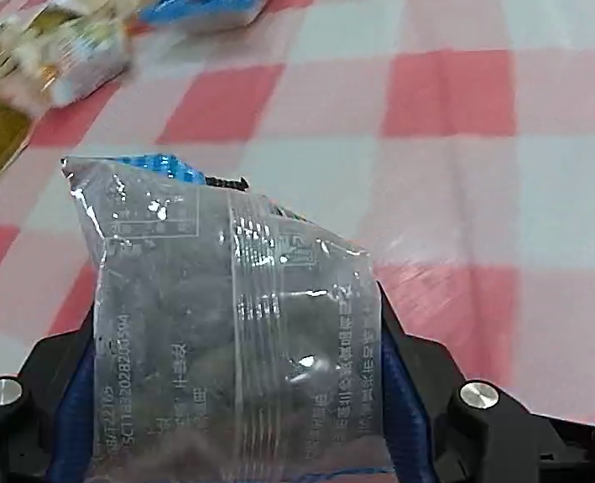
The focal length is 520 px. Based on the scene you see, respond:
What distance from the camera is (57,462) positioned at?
0.07 metres

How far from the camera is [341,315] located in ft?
0.32

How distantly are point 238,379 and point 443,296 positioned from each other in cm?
8.4

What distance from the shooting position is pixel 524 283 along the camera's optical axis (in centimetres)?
14.7

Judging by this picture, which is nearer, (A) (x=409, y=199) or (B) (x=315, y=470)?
(B) (x=315, y=470)

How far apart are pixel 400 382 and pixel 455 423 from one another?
1.3 cm

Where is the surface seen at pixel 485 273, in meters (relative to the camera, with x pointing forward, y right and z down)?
(0.153, 0.058, 0.011)

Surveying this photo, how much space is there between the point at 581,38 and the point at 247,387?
8.40 inches

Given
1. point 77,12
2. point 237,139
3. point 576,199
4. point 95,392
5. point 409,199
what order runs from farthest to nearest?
1. point 77,12
2. point 237,139
3. point 409,199
4. point 576,199
5. point 95,392

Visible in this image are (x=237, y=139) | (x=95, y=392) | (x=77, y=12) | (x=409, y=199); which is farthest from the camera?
(x=77, y=12)

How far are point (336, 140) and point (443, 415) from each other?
0.15 meters

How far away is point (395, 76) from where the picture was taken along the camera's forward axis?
0.22 m

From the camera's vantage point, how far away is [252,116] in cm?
23.4

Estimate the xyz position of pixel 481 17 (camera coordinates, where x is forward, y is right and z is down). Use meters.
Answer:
(0.230, 0.095, -0.108)

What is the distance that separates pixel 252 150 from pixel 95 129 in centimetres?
10.8

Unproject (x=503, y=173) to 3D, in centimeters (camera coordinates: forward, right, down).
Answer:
(17.3, 7.3, -2.2)

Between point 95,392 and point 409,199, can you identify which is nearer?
point 95,392

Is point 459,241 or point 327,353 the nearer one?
point 327,353

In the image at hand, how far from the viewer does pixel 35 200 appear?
244mm

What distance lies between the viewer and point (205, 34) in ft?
0.98

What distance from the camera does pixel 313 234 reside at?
0.351ft

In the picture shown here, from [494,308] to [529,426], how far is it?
0.248ft

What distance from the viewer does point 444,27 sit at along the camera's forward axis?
234mm
